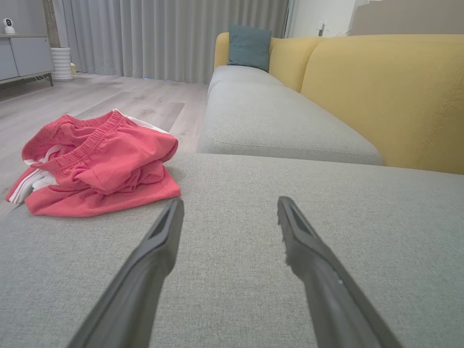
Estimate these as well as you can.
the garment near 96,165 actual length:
224 millimetres
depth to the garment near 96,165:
302 millimetres
